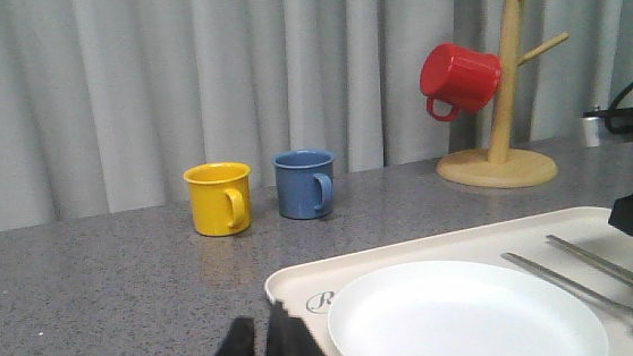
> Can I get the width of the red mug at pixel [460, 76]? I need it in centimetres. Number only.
9.2
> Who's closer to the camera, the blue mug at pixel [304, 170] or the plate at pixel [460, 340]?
plate
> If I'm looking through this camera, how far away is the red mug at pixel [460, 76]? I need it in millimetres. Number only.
669
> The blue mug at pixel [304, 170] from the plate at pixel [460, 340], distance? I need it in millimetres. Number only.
291
